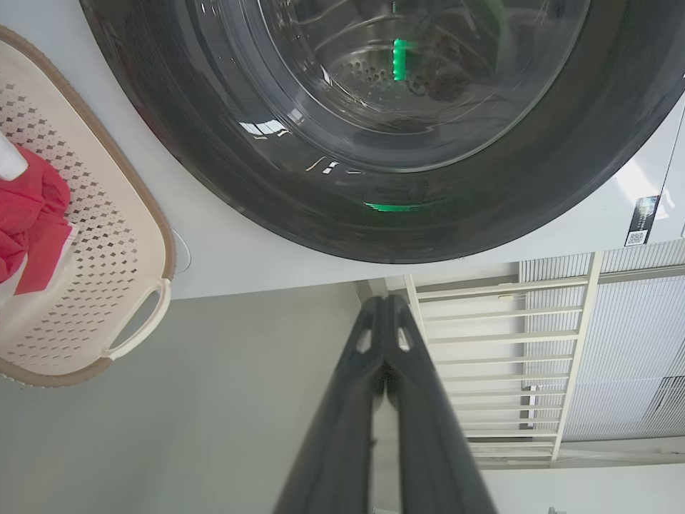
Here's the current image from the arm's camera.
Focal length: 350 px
Question: Tell me how far into the scene the spot at pixel (158, 31) sits, measured from the camera. Report lengths in millimetres. Reply in plain English.
Answer: The spot at pixel (158, 31) appears at a camera distance of 308 mm.

Question: Depth to the spot at pixel (6, 295), please. Report lengths in millimetres. Reply in plain English.
Answer: Measured from the camera, the spot at pixel (6, 295) is 365 mm away.

Question: Distance from the spot at pixel (6, 295) to the spot at pixel (315, 130)? Report lengths in millimetres. Reply in plain English.
Answer: The distance of the spot at pixel (315, 130) from the spot at pixel (6, 295) is about 349 mm.

Question: is the camera less than 600 mm away from the spot at pixel (315, 130)
Answer: yes

